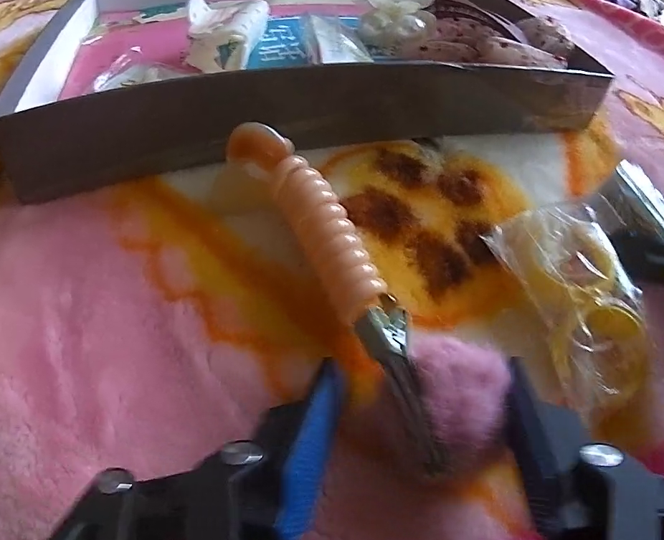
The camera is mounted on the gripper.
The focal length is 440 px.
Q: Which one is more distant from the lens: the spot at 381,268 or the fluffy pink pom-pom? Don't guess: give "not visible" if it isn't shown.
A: The spot at 381,268.
